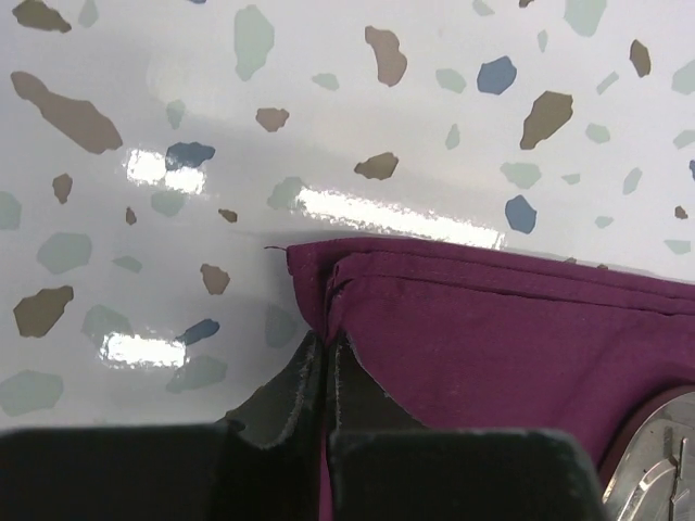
1. Distance from the end of the fingers to the cloth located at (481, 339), please.
That's about 59 mm.
